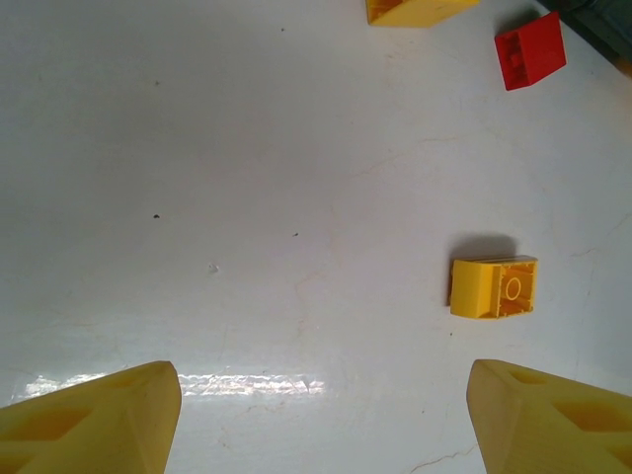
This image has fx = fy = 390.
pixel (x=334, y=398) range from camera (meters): 0.19
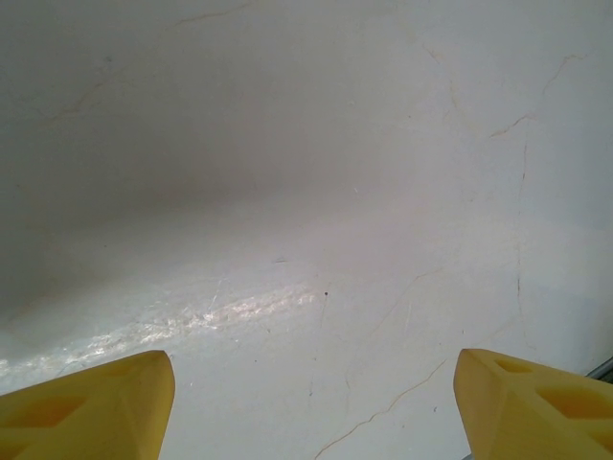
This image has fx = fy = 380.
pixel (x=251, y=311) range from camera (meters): 0.15
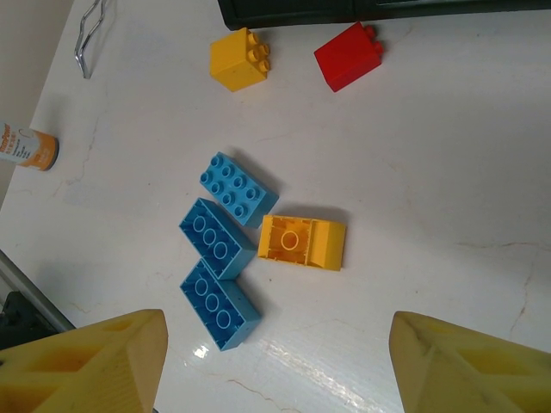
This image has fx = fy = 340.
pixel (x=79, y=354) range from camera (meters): 0.07
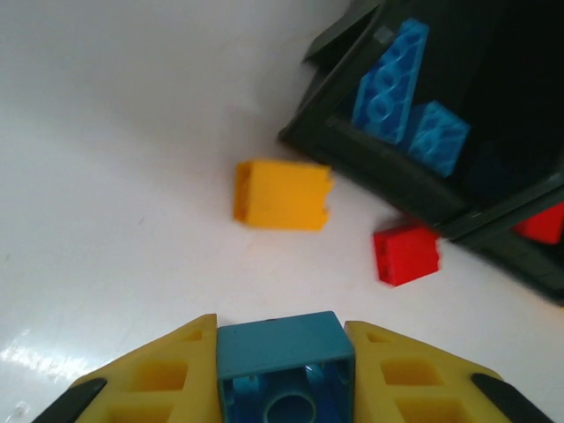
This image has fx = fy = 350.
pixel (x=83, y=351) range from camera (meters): 0.17
